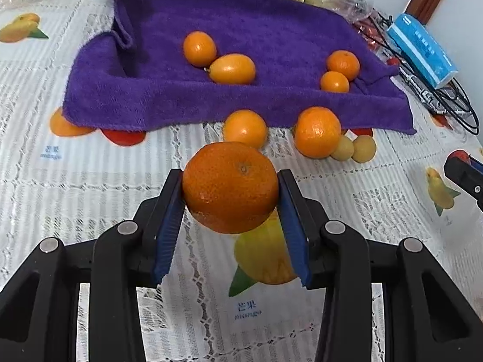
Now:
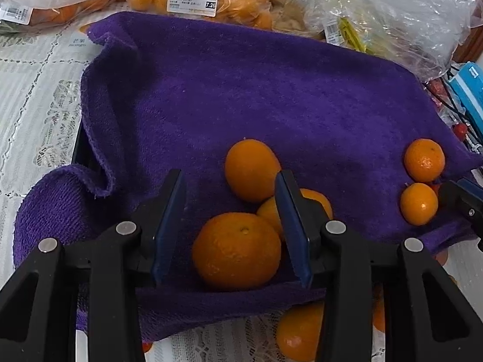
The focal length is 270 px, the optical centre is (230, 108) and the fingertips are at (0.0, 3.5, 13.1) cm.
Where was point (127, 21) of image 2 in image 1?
out of view
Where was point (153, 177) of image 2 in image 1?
[151, 54]
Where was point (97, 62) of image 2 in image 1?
out of view
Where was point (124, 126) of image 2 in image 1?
[134, 31]
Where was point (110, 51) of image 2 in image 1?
out of view
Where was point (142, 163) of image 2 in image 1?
[145, 48]
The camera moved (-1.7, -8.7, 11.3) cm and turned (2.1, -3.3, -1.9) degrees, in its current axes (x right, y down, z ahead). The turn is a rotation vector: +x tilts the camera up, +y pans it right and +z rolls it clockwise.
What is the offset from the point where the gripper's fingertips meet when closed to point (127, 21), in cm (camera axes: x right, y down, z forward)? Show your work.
Match in image 1: out of view, so can't triangulate
Depth by eye ~ 19.6 cm
Right of the camera ~ -8.2 cm
Down from the camera ~ -6.9 cm
From the fingertips = (right, down, depth) - fingertips = (-8.2, -6.9, 19.6) - (0.0, 3.5, 13.1) = (-8.2, -10.4, 6.5) cm
Would closing now pinch that exact spot? no
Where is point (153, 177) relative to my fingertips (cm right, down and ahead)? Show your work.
Match in image 1: (151, 54)
Lens distortion: too large to triangulate
Depth by eye ~ 15.0 cm
Right of the camera ~ -4.5 cm
Down from the camera ~ 4.0 cm
From the fingertips = (right, down, depth) - fingertips = (-4.5, 4.0, 15.0) - (0.0, 3.5, 13.1) = (-4.5, 0.5, 1.9) cm
Would closing now pinch that exact spot? no
